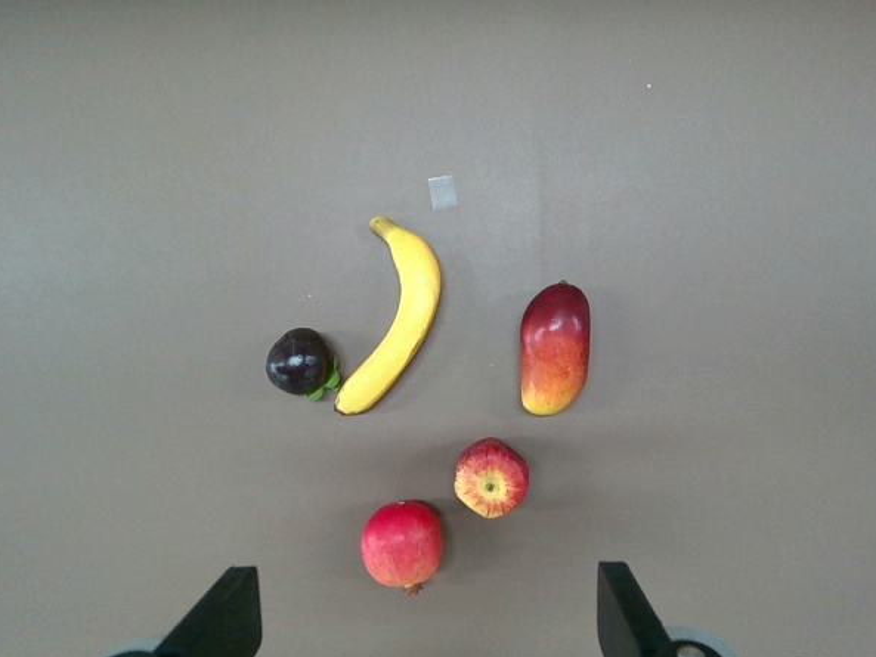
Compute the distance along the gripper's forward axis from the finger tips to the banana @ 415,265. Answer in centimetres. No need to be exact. around 37 cm
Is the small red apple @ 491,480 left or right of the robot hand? right
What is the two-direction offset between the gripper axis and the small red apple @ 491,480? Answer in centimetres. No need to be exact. right 3 cm / down 7 cm
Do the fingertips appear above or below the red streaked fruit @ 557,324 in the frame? below
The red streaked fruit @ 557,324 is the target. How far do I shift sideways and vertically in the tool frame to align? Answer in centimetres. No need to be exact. right 9 cm / up 6 cm
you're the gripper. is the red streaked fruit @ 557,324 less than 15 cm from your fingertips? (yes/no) no
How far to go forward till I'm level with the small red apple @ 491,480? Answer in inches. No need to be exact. around 13 in
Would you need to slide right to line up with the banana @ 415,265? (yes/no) no
